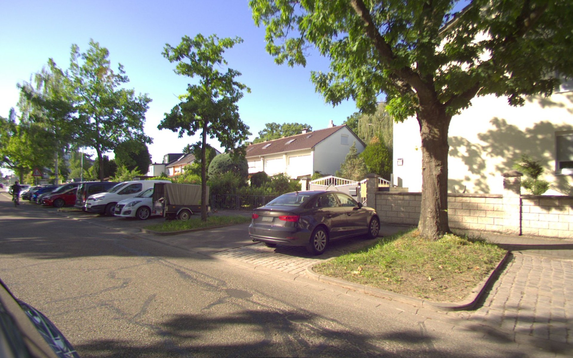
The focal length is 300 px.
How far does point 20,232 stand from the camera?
363 inches

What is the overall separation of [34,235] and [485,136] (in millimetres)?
15498

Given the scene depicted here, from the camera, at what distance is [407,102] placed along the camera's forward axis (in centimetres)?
646

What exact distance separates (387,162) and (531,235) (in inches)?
853

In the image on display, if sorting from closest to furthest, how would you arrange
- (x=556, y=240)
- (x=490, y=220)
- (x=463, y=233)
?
(x=463, y=233) < (x=556, y=240) < (x=490, y=220)

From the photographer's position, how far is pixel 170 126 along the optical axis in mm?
11487

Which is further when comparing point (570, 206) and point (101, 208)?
point (101, 208)

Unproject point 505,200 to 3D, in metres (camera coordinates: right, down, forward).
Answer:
(6.44, 0.63, 8.60)

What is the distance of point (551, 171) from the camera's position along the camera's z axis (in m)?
9.95

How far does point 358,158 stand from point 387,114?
13051 mm

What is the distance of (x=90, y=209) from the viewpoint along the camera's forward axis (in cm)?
1496

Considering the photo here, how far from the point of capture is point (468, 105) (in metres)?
5.81

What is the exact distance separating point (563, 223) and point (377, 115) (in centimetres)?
3012

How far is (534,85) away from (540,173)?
485 centimetres

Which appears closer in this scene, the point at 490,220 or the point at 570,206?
the point at 570,206

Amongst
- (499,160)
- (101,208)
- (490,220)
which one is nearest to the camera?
(490,220)

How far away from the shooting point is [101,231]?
10253 mm

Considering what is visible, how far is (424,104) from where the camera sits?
6.46m

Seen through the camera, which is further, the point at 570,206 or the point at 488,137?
the point at 488,137

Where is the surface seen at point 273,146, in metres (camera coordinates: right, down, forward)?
(-1.15, -4.03, 39.90)

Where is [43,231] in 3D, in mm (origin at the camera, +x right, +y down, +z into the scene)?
(-7823, 1696, 9747)

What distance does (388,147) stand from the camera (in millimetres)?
31032

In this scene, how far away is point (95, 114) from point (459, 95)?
2126 cm
